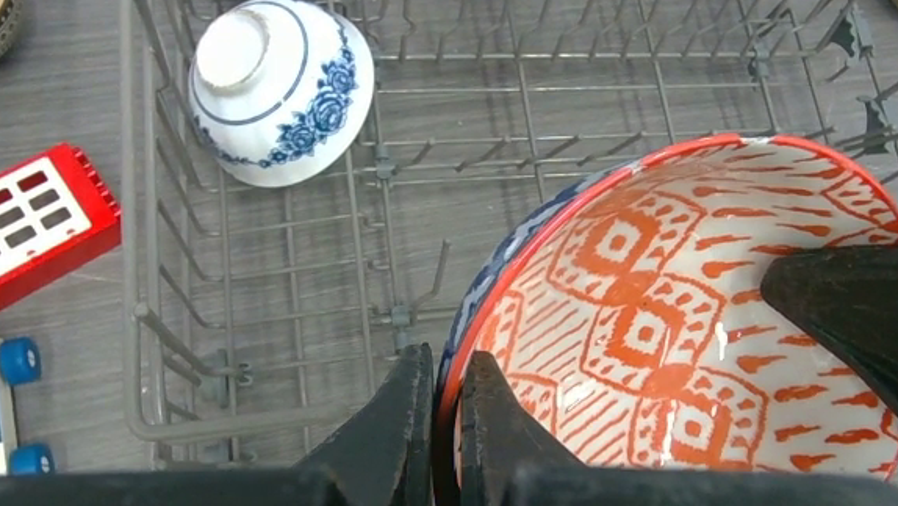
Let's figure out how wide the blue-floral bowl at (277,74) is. Approximately 10.8 cm.
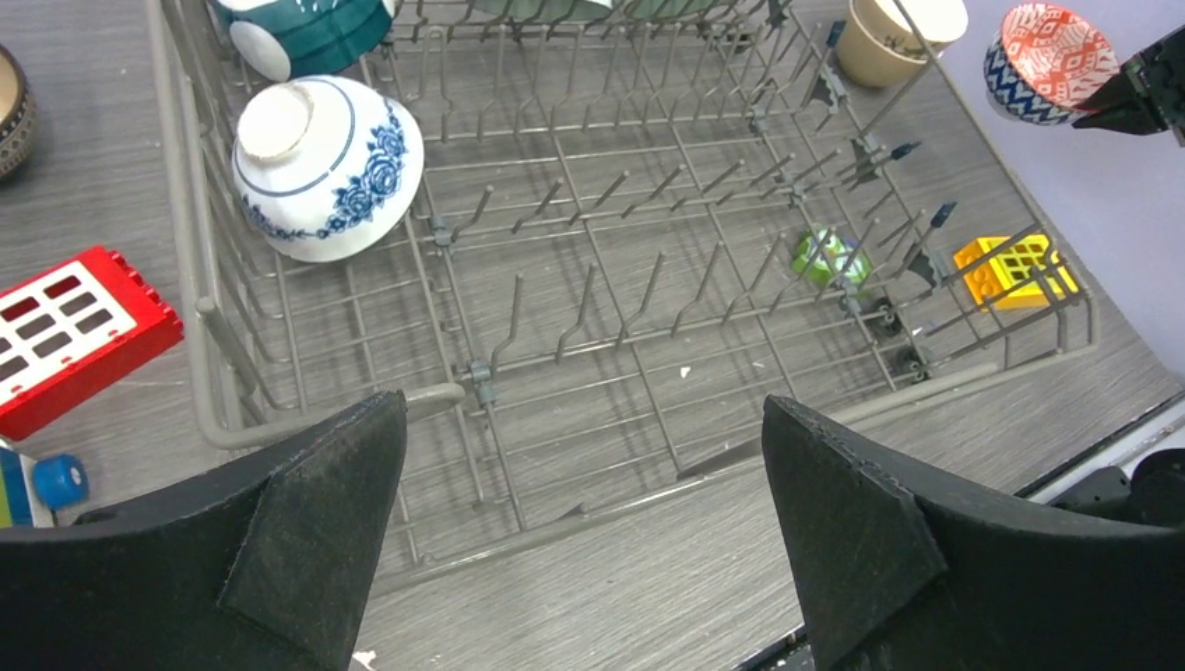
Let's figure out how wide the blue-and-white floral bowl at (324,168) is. Approximately 10.5 cm.
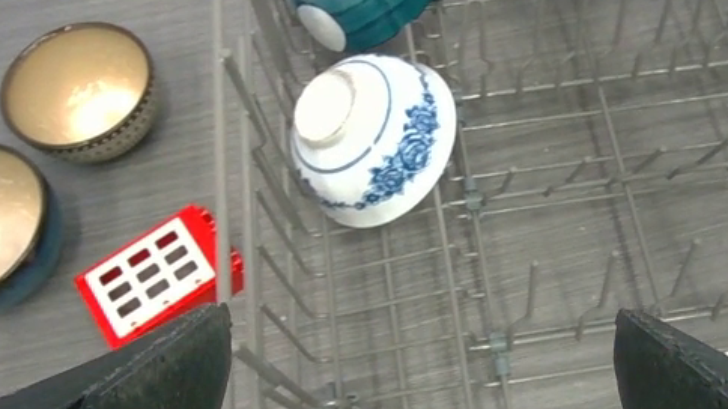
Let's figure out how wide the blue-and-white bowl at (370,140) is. Approximately 10.6 cm.
